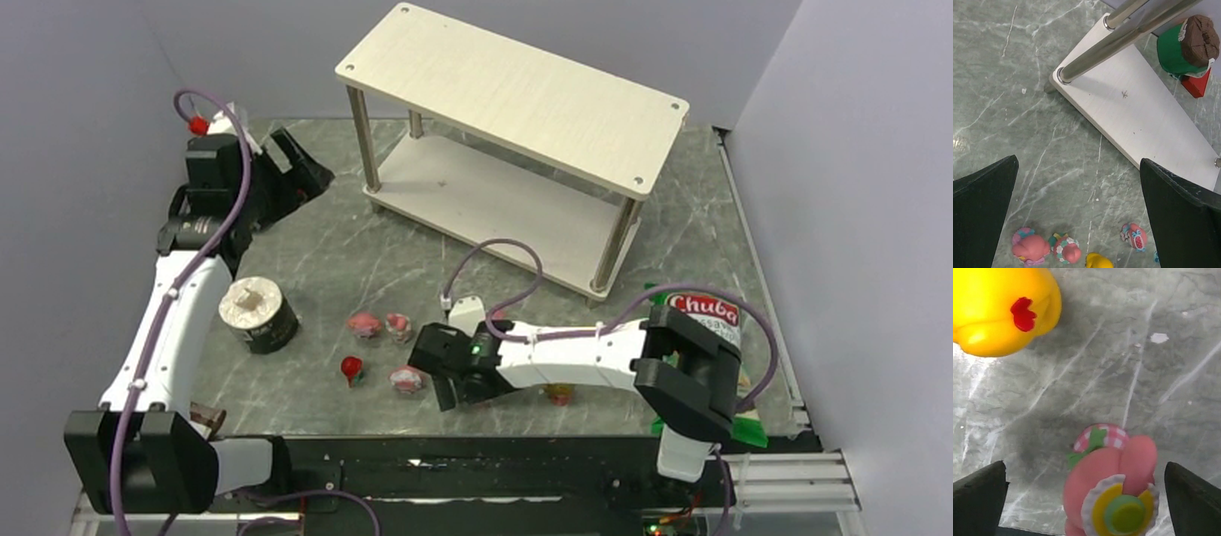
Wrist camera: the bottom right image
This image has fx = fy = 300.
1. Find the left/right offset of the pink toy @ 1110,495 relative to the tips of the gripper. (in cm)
Best guess: 1.1 centimetres right.
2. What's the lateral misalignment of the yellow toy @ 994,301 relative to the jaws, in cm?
Maybe 2.3 centimetres left.
